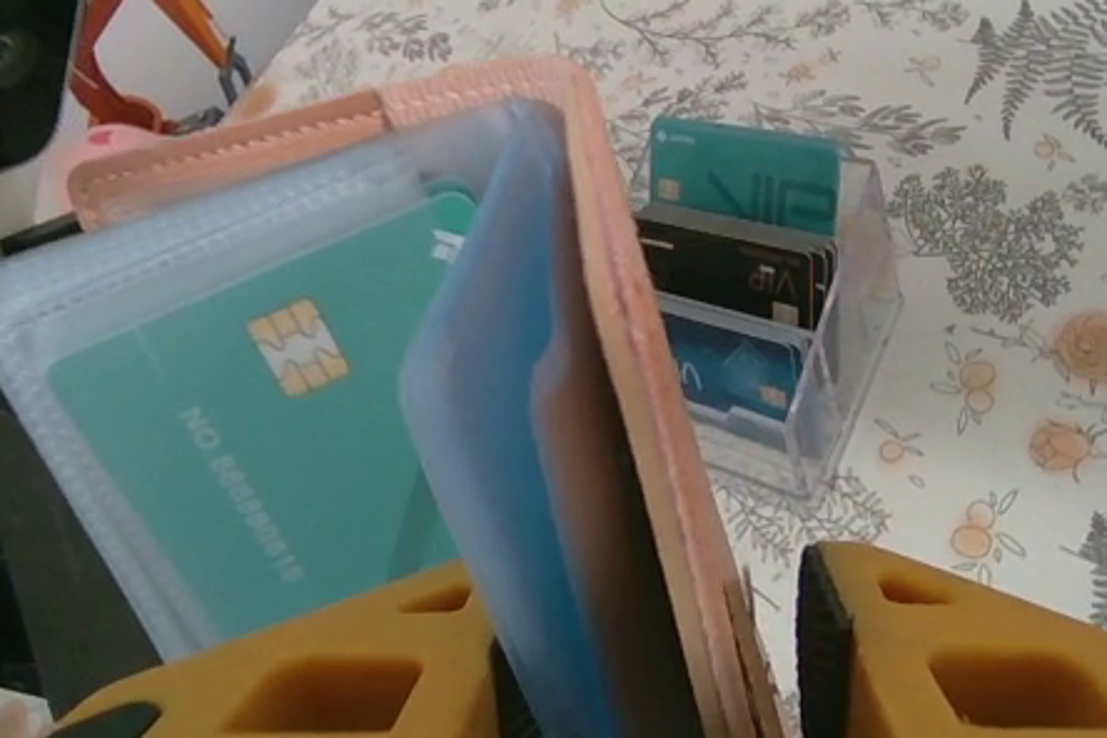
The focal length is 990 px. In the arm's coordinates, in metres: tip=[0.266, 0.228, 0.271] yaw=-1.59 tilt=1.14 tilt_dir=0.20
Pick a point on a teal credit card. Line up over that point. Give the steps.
Teal credit card: at (268, 415)
Spot straight below the gripper: (674, 595)
Offset right in the picture ≈ -0.044 m
Offset up in the picture ≈ 0.022 m
Picture right, in the arm's axes = (cos(yaw), sin(yaw)) = (cos(-1.59), sin(-1.59)) = (-0.019, -1.000)
Picture up, in the arm's axes = (-sin(yaw), cos(yaw)) = (1.000, -0.019)
Move = offset right × picture right + offset up × picture up = -0.044 × (-0.019, -1.000) + 0.022 × (1.000, -0.019) = (0.023, 0.044) m
Target = tip + move = (0.266, 0.228) + (0.023, 0.044) = (0.289, 0.272) m
Length of the move = √(0.023² + 0.044²) = 0.050 m
Lined up to begin with (within 0.02 m)? 0.050 ≥ 0.02, so no
